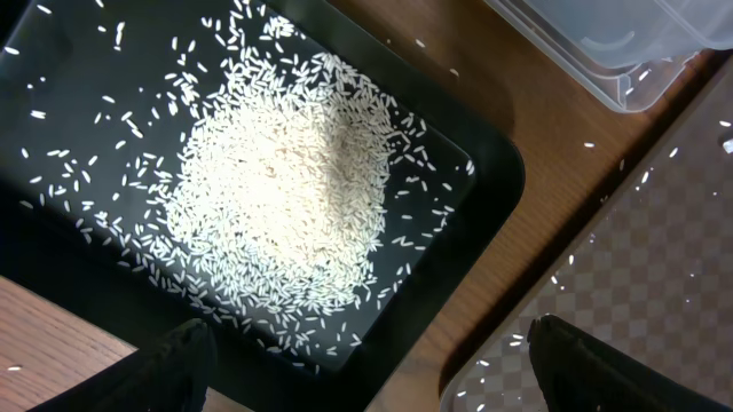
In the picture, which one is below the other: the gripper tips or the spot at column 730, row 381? the spot at column 730, row 381
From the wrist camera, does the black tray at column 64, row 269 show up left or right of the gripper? left
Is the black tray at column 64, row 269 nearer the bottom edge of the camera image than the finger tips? no
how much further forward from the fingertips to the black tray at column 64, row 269 approximately 3 inches
